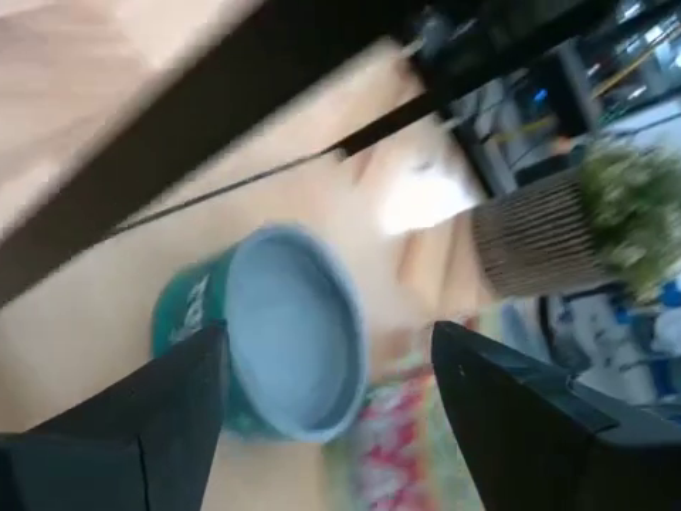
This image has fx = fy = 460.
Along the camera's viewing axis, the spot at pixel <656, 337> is 507.2 cm out.
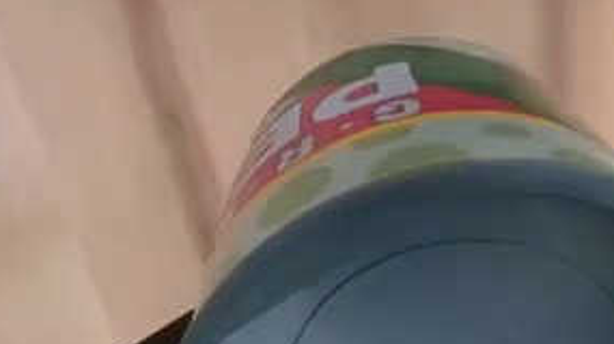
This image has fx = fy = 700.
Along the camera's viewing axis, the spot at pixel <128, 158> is 22.2 cm out.
